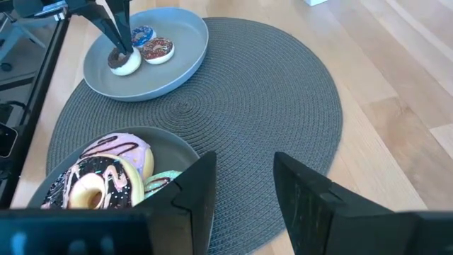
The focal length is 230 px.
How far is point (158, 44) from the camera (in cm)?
34.1
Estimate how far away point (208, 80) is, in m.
0.313
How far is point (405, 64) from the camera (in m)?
0.281
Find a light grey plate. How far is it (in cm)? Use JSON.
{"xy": [177, 24], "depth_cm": 38.1}
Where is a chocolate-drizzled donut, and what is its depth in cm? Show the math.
Location: (100, 184)
Edge pixels: (55, 181), (141, 181)
Apparent span = 141 - 55 = 86 px
Physical span ≈ 7.3 cm
Distance = focal length · physical span / apparent span = 230 · 7.3 / 86 = 19.5 cm
